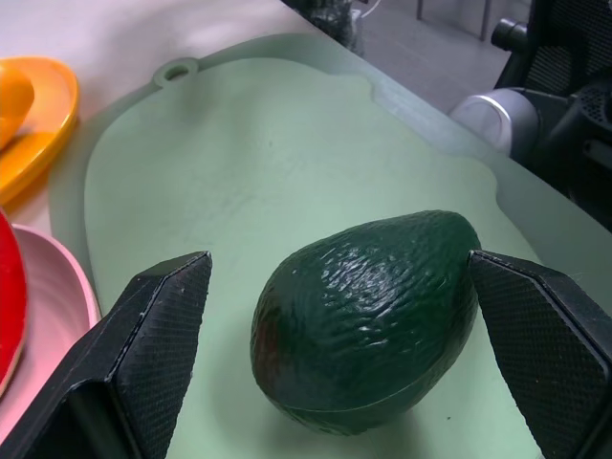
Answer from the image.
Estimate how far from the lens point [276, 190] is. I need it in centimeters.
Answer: 19.1 centimeters
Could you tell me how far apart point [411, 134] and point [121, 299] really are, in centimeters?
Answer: 17.0 centimeters
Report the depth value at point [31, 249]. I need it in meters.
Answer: 0.169 meters
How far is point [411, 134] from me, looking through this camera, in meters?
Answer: 0.199 meters
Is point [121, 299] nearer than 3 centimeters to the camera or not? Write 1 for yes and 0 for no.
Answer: 0
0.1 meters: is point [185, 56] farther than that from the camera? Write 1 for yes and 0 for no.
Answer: 1
